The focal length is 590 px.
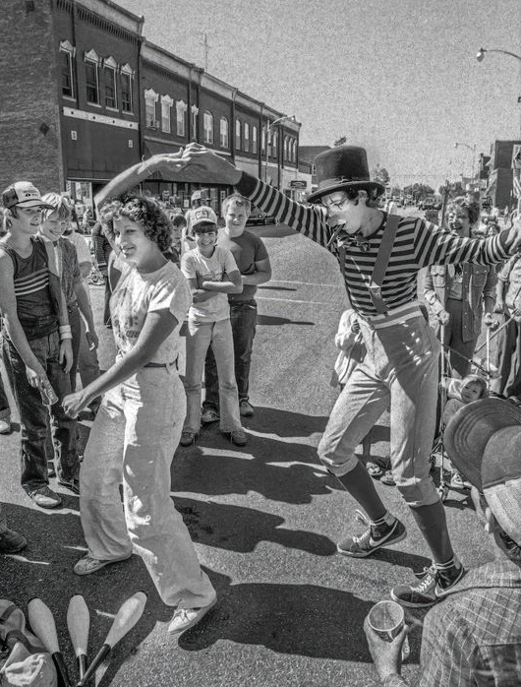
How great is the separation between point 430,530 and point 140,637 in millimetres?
1591

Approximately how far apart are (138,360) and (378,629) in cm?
155

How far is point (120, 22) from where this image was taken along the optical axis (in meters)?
28.2

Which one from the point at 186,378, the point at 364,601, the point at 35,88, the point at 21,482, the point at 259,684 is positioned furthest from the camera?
the point at 35,88

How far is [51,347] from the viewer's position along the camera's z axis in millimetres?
4256

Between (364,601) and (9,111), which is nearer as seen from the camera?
(364,601)

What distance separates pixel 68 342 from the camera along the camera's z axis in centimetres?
434

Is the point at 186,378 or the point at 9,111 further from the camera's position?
the point at 9,111

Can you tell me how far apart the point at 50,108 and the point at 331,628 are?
2693 cm

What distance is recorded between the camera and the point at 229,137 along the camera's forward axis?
4298 cm

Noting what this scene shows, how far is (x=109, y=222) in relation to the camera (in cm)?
303

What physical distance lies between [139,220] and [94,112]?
27587 mm

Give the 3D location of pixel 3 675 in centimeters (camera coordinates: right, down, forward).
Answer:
(-104, 135, 239)

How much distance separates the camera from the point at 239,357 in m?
5.99

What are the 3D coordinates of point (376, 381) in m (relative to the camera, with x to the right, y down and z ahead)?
(0.66, 0.22, 3.35)

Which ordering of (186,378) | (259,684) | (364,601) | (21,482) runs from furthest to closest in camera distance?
(186,378)
(21,482)
(364,601)
(259,684)

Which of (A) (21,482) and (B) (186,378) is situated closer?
(A) (21,482)

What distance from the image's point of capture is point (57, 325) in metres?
4.28

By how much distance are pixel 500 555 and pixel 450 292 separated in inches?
169

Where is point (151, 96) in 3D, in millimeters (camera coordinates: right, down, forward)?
(-5869, -13320, 32060)

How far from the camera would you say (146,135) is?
104ft

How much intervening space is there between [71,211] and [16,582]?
3.52 metres

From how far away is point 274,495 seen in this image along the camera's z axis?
173 inches
